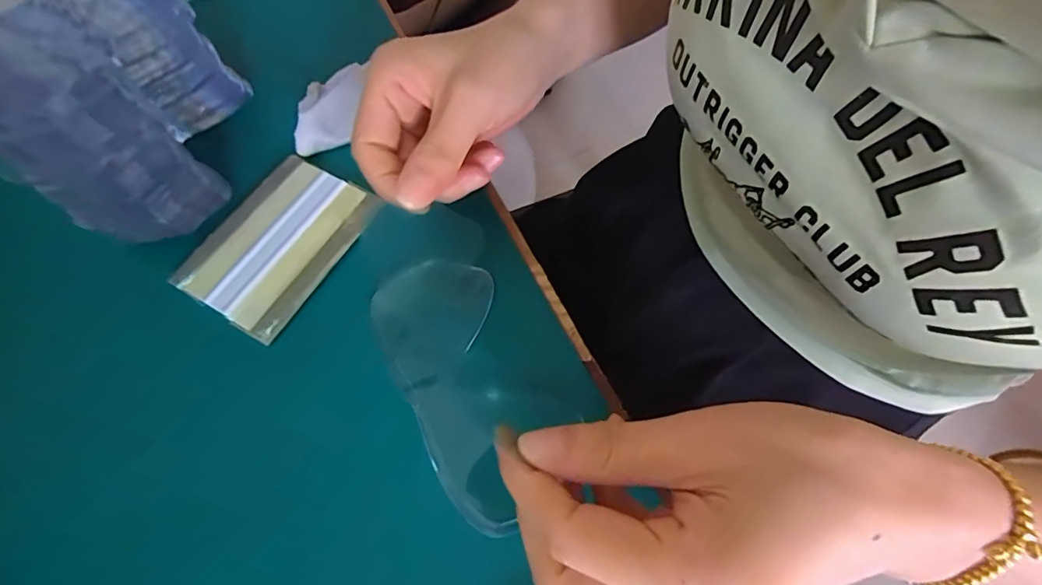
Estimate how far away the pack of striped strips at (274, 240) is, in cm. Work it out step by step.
Edges: (334, 175), (221, 314)
Actual size: about 10.2 cm
Size in the image = sqrt((334 - 221)^2 + (314 - 175)^2) = 179 px
Focal length: about 470 px
Distance from the camera = focal length * actual size / size in the image = 470 * 10.2 / 179 = 26.8 cm
